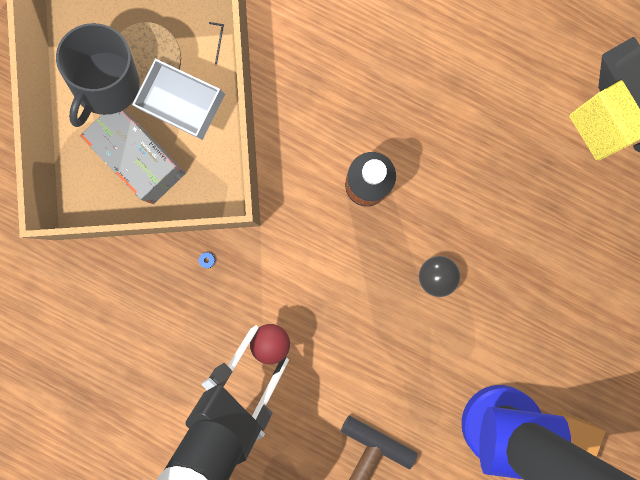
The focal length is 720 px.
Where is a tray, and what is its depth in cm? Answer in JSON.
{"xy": [179, 99], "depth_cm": 97.4}
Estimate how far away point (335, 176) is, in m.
1.046
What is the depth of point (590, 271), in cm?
104.1
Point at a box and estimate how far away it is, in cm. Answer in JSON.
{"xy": [133, 155], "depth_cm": 96.9}
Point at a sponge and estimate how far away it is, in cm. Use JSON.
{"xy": [608, 121], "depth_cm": 72.1}
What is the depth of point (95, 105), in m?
0.934
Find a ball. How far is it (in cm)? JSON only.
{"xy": [270, 344], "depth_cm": 91.0}
